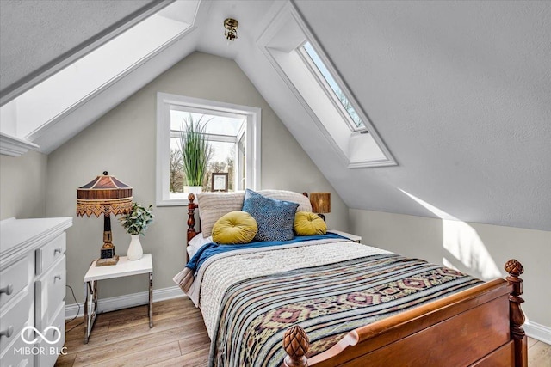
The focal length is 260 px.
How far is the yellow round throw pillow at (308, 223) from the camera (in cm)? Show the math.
Edge pixels: (293, 223), (326, 223)
True span ≈ 31.8 cm
Span in pixels = 326 - 293 = 33 px
Depth = focal length · true span / span in pixels = 260 · 31.8 / 33 = 250.5 cm
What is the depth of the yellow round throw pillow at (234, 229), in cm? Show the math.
Edge pixels: (212, 229), (257, 229)
True span ≈ 38.6 cm
Span in pixels = 257 - 212 = 45 px
Depth = focal length · true span / span in pixels = 260 · 38.6 / 45 = 223.0 cm
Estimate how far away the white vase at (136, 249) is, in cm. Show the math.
Edge pixels: (134, 234), (135, 260)
True span ≈ 23.2 cm
Span in pixels = √((135 - 134)² + (260 - 234)²) = 26 px
Depth = focal length · true span / span in pixels = 260 · 23.2 / 26 = 232.0 cm
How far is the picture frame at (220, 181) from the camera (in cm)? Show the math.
Edge pixels: (219, 172), (219, 191)
True span ≈ 22.2 cm
Span in pixels = 191 - 172 = 19 px
Depth = focal length · true span / span in pixels = 260 · 22.2 / 19 = 303.8 cm
